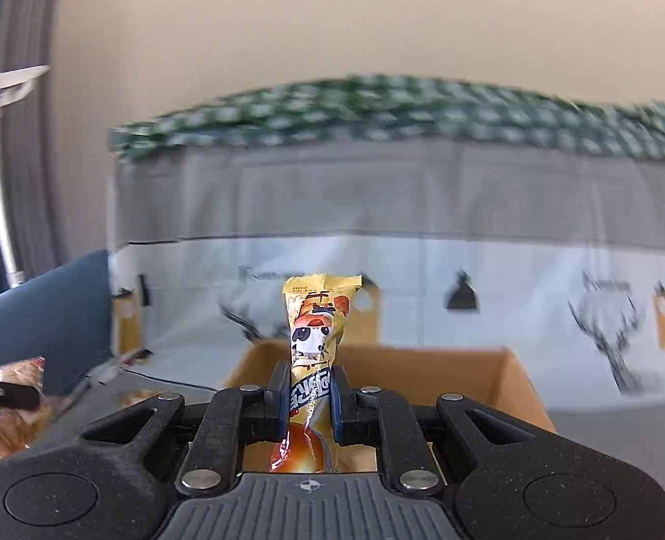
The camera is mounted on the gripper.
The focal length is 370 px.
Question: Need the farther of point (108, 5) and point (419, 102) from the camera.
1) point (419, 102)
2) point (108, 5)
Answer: 2

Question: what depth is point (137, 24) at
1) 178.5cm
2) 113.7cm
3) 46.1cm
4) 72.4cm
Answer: 4

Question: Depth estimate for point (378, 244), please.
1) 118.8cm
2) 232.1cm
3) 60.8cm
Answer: 3

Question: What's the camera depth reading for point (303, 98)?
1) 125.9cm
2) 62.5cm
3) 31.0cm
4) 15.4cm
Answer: 2

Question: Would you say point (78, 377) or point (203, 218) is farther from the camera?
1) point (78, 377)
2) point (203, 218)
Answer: 2

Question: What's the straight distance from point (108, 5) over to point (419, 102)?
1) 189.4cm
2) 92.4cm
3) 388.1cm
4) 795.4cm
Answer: 2

